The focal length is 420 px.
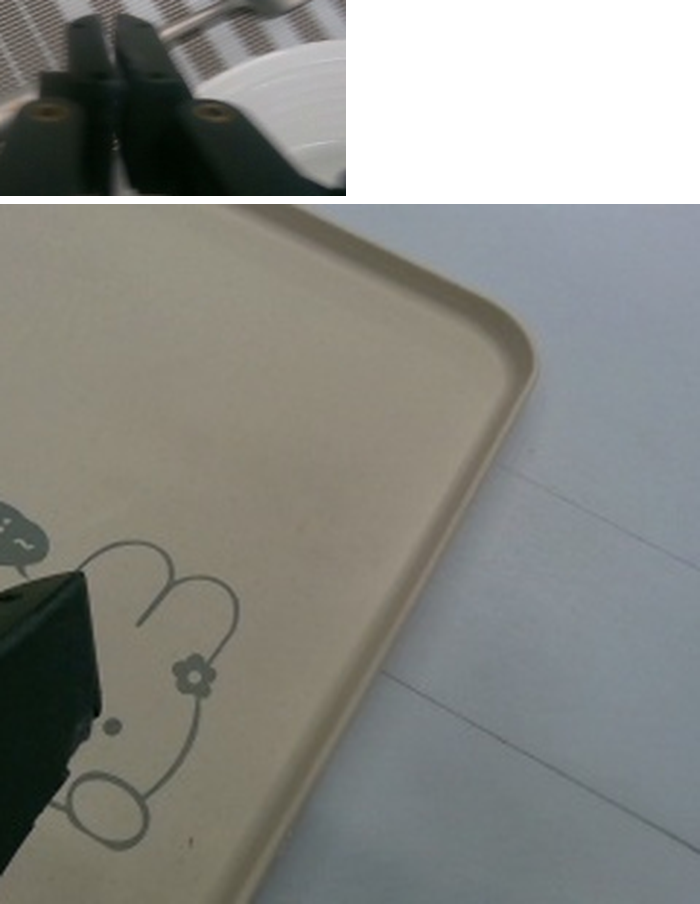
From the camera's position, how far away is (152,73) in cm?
8.7

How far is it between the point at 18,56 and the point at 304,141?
0.092 metres

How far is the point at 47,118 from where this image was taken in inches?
2.97

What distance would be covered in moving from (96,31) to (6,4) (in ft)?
0.186

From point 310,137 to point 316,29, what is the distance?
6.5 centimetres

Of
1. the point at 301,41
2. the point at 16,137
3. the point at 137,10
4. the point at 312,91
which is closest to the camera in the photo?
the point at 16,137

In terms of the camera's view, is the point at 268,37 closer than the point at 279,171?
No

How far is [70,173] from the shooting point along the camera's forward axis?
0.063 metres

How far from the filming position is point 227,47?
0.163 meters

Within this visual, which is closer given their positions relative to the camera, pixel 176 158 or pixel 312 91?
pixel 176 158

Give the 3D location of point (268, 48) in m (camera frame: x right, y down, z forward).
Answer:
(0.034, -0.019, 0.169)

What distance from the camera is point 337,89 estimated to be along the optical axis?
0.129 metres

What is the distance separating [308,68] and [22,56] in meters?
0.088

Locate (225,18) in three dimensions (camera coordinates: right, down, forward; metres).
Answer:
(0.019, -0.030, 0.166)

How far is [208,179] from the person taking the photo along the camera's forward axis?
71 millimetres

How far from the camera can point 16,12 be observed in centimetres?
13.9

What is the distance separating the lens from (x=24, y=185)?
5.9 cm

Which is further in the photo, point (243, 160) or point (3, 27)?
point (3, 27)

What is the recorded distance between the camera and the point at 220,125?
0.262 ft

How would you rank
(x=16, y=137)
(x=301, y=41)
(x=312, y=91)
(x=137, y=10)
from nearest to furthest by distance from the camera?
(x=16, y=137)
(x=312, y=91)
(x=137, y=10)
(x=301, y=41)

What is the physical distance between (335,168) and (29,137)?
0.326ft

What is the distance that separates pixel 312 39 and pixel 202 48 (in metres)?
0.046

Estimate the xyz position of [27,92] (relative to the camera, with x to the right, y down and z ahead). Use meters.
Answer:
(-0.048, -0.002, 0.131)
